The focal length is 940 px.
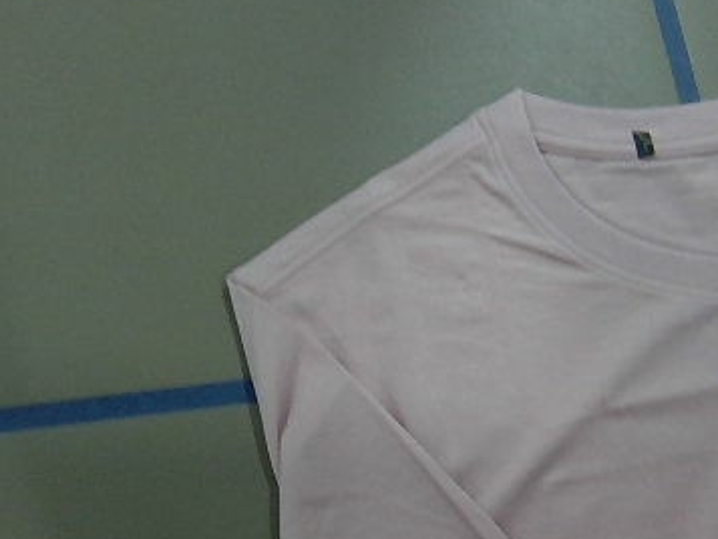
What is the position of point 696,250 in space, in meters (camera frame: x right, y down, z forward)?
(0.146, -0.008, 0.412)

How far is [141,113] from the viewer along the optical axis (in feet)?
1.370

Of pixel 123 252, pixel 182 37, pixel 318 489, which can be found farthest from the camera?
pixel 182 37

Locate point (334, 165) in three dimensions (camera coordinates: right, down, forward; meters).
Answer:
(-0.011, -0.046, 0.417)

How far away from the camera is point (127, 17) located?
432mm

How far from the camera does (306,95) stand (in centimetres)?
42.7

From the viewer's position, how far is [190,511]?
0.365m

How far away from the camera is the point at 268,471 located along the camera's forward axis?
0.373 metres

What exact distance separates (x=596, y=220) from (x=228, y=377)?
174mm

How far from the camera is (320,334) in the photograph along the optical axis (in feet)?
1.277

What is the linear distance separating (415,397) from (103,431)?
5.03 inches

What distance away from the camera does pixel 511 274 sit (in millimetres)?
405

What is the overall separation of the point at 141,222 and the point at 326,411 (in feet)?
0.376

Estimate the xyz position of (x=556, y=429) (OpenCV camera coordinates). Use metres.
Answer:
(0.081, 0.066, 0.384)

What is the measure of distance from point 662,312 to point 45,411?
0.261 metres

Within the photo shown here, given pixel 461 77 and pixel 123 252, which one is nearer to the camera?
pixel 123 252

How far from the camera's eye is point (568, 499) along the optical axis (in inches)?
14.78

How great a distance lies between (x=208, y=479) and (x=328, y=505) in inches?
1.95

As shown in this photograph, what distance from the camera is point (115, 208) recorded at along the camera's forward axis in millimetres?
403

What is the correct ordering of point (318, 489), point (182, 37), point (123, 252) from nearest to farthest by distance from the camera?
point (318, 489), point (123, 252), point (182, 37)

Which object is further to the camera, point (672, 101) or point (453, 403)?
point (672, 101)

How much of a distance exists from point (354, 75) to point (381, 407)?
0.153 m
